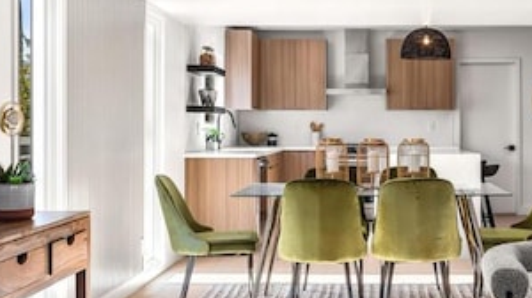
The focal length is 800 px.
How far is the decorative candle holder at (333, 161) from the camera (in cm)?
540.2
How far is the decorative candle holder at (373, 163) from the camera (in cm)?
539.1
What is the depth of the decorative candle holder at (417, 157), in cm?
540.6
